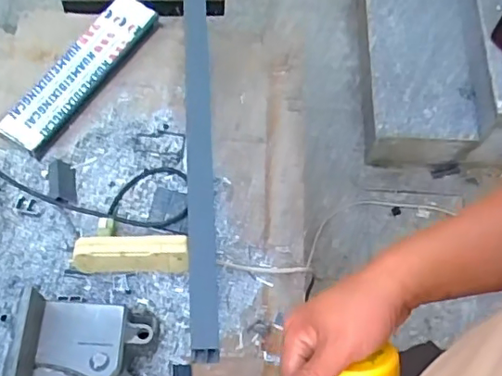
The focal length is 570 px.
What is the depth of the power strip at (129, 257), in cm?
83.8
